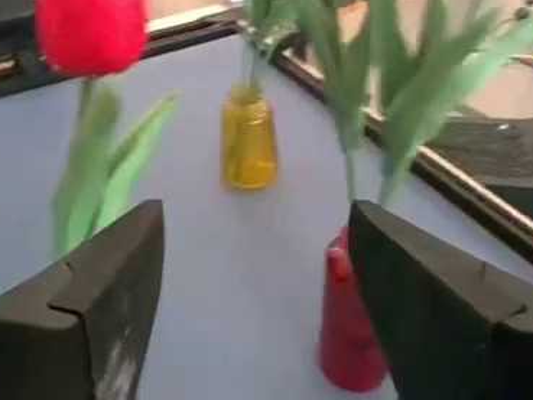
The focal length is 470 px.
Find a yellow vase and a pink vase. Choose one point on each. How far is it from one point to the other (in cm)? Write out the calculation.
Yellow vase: at (247, 126), depth ≈ 49.6 cm
Pink vase: at (350, 358), depth ≈ 32.8 cm
Offset across the image ≈ 18.1 cm
Depth offset = 49.6 − 32.8 = 16.8 cm
Total distance = √(offset across the image² + depth offset²) = √(18.1² + 16.8²) = 24.7 cm
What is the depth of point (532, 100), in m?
2.23
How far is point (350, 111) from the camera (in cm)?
25.2
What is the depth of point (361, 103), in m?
0.25
